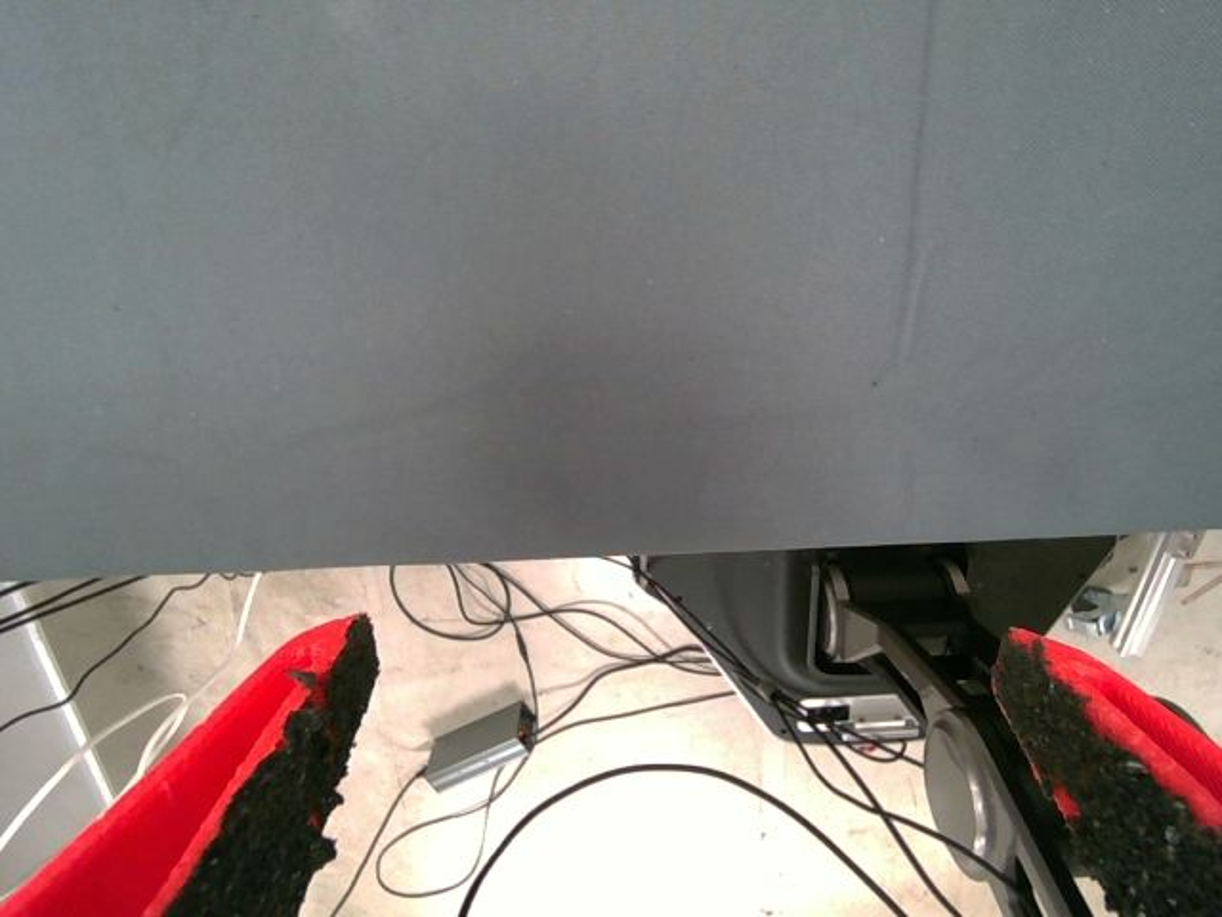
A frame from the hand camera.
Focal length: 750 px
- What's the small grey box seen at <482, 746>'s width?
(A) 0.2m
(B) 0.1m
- (B) 0.1m
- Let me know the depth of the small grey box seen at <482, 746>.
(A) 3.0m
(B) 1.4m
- (B) 1.4m
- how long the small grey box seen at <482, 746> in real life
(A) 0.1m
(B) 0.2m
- (B) 0.2m
